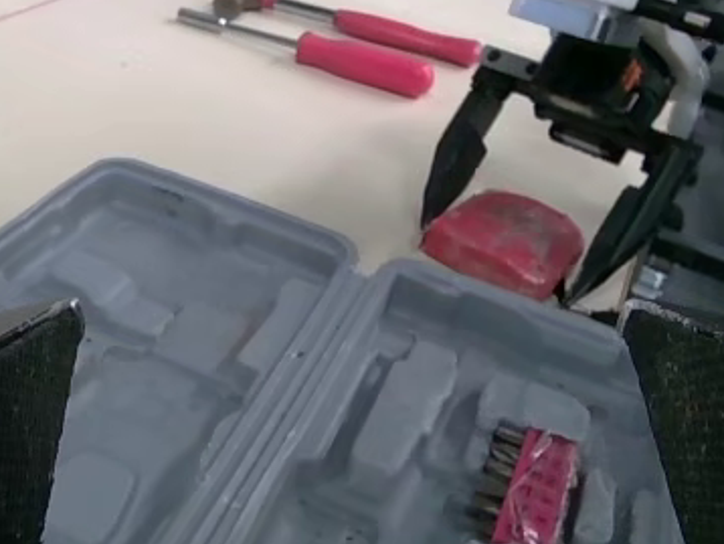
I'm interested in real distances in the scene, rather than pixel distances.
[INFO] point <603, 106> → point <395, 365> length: 14.9 cm.
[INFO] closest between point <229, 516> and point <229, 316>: Point <229, 516>.
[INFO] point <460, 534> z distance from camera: 23.2 cm.
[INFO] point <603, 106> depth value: 34.1 cm.
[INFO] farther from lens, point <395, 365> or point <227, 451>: Point <395, 365>.
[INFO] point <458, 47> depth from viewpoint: 54.4 cm.
